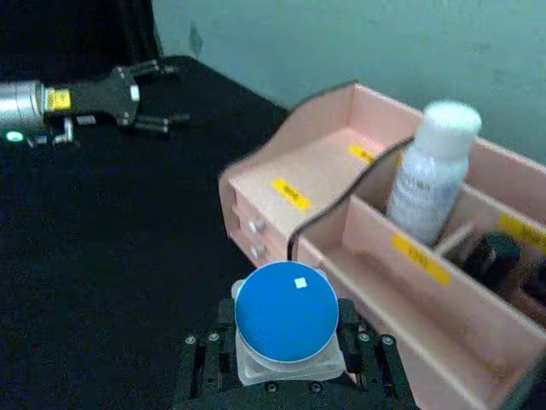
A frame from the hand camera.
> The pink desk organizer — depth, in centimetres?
24.7
